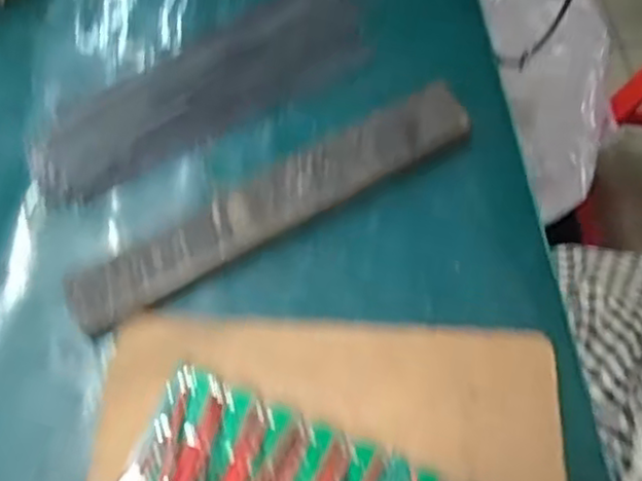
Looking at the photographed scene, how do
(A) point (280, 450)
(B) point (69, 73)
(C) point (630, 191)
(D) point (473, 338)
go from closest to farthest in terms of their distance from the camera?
(A) point (280, 450)
(D) point (473, 338)
(B) point (69, 73)
(C) point (630, 191)

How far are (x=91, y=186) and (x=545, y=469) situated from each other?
243 mm

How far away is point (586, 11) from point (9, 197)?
621 mm

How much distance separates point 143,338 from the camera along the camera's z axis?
1.019 ft

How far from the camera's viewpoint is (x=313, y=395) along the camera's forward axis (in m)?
0.309

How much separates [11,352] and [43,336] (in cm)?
1.6

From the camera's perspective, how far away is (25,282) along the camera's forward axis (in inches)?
12.53

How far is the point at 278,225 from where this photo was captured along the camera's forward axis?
32.2 cm

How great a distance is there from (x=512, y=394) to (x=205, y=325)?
13.8 cm

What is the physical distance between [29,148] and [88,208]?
48 mm

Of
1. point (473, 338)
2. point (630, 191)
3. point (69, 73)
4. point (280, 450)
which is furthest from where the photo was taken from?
point (630, 191)

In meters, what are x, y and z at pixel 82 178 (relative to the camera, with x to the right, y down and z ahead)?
(-0.119, -0.031, 0.342)

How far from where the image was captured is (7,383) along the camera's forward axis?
0.307m

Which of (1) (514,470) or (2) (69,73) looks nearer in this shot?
(1) (514,470)

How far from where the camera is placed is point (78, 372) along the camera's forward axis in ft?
1.012

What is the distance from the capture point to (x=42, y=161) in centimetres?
34.3

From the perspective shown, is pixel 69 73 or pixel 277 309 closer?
pixel 277 309

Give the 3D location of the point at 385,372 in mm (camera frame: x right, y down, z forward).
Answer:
(28, 58, 316)

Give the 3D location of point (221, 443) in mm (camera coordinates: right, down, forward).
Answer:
(-41, 84, 293)

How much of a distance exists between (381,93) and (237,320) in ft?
0.449

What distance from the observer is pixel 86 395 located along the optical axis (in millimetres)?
305

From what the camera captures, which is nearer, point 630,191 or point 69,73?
point 69,73

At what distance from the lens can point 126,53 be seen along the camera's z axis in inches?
14.53
